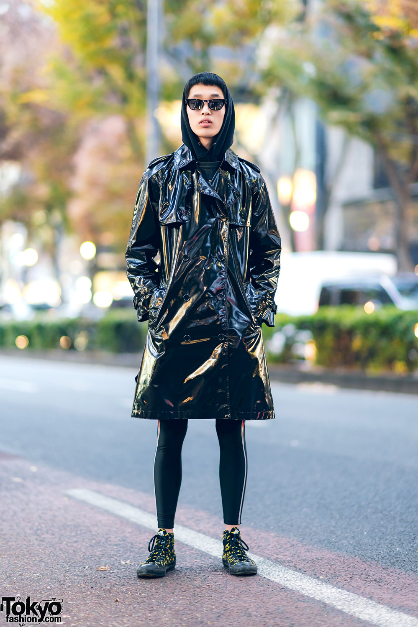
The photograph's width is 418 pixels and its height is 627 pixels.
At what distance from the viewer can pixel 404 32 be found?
11.4 metres

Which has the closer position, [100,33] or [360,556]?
[360,556]

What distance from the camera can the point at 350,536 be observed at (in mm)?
4199

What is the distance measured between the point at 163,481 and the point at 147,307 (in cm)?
75

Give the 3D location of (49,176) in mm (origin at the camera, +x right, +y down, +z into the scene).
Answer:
(-6318, -5431, 32531)

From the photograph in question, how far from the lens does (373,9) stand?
1140cm

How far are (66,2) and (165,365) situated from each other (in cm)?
1661

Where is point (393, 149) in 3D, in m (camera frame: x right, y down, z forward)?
(4.45, -3.94, 19.73)

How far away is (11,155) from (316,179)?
11.9 meters

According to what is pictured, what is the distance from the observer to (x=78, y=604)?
3.14 meters

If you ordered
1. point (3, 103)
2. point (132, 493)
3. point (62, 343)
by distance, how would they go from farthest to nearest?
point (3, 103)
point (62, 343)
point (132, 493)

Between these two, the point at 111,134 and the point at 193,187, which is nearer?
the point at 193,187

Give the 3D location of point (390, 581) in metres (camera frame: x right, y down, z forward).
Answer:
(0.76, 1.12, 3.43)

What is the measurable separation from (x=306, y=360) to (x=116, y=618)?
468 inches

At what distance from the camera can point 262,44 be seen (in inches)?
776

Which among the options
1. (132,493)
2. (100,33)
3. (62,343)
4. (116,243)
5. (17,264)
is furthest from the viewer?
(17,264)

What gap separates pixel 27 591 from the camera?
3.28m

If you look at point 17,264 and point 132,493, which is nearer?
point 132,493

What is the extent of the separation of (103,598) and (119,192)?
95.3 feet

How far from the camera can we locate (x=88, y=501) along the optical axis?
501 cm

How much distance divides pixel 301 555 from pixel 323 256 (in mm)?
14366

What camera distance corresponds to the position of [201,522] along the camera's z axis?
450 centimetres

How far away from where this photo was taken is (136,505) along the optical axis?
490cm
